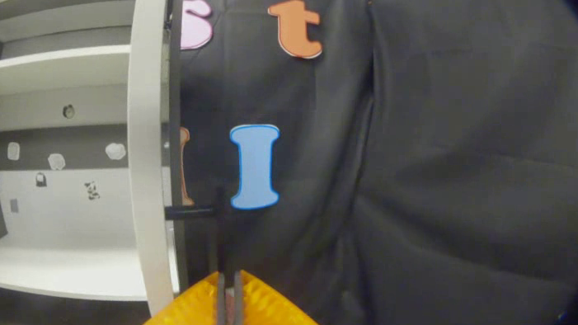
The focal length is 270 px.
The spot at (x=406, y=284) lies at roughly 29.4 inches from the camera.
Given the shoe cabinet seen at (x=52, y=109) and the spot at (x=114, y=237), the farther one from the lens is the spot at (x=114, y=237).
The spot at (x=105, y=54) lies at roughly 8.0 inches from the camera.
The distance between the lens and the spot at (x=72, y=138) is 13.3 inches.
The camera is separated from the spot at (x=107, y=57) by 8.4 inches.
